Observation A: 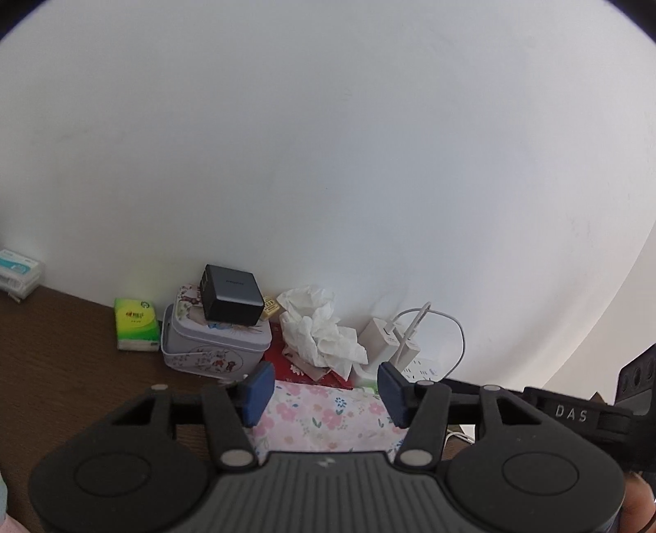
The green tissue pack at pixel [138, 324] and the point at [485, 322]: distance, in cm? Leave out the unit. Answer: 52.1
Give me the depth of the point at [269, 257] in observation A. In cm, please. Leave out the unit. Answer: 28.7
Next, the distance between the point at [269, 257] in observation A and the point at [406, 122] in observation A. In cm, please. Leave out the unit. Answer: 18.4
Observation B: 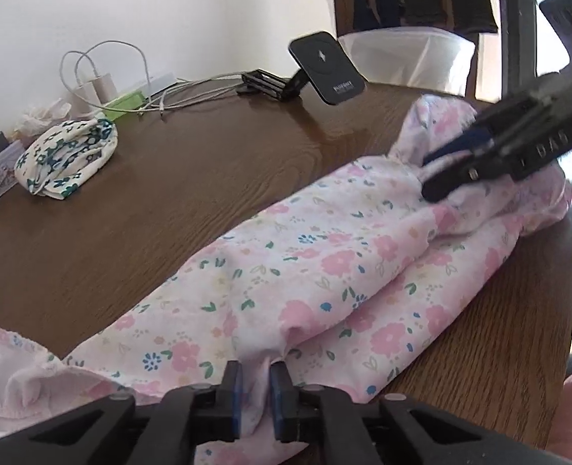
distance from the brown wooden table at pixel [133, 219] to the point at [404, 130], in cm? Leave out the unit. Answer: 24.7
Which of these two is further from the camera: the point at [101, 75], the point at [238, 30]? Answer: point at [238, 30]
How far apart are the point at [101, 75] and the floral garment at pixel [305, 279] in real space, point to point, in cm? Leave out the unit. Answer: 70.7
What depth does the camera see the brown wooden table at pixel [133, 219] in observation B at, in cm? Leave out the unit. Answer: 32.2
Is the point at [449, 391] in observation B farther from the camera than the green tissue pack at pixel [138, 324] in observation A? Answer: nope
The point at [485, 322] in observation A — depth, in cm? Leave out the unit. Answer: 49.5
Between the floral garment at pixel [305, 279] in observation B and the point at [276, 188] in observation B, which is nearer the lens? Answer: floral garment at pixel [305, 279] in observation B
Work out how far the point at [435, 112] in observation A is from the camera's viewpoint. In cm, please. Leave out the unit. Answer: 23.8
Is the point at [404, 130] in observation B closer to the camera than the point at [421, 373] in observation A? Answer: yep
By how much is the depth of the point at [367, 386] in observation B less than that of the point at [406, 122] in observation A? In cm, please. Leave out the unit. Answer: 9.0
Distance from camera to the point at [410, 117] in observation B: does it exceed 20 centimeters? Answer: yep
